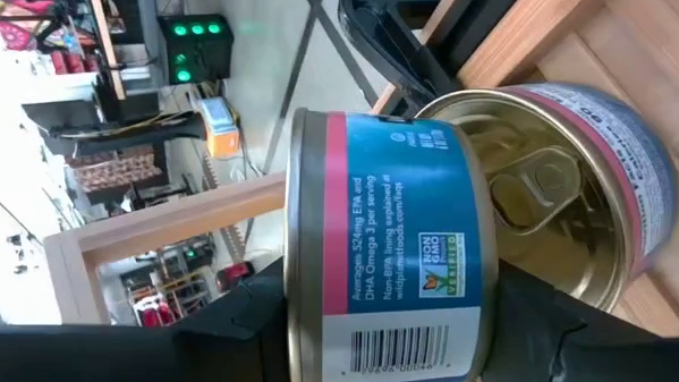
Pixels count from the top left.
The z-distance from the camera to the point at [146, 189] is 545.6 cm.
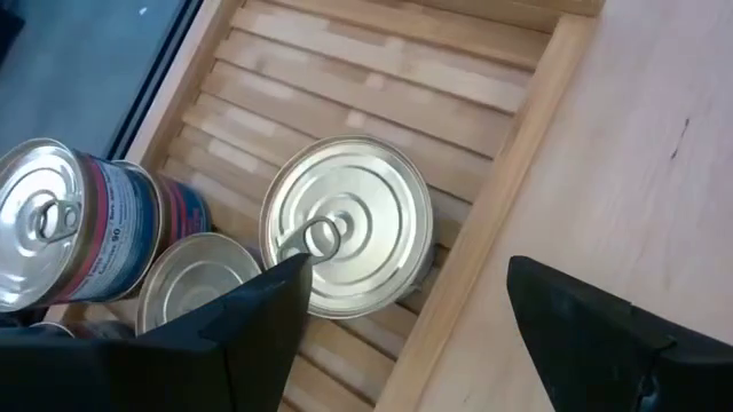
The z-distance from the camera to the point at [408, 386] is 18.2 cm.
